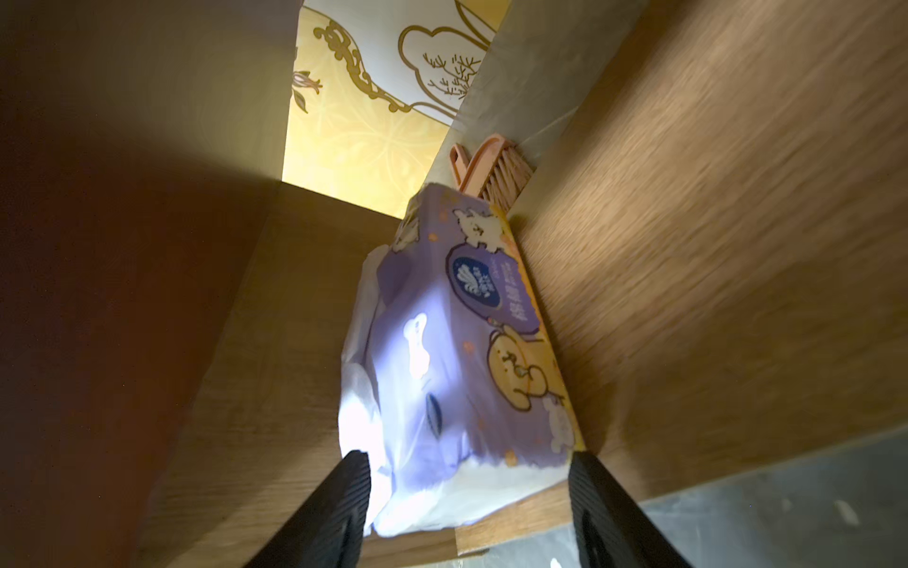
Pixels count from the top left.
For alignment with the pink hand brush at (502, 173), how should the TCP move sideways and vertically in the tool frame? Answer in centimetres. 2.7 cm right, 5.2 cm up
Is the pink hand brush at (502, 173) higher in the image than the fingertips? Yes
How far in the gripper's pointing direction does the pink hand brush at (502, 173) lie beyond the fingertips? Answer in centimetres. Approximately 18.6 cm
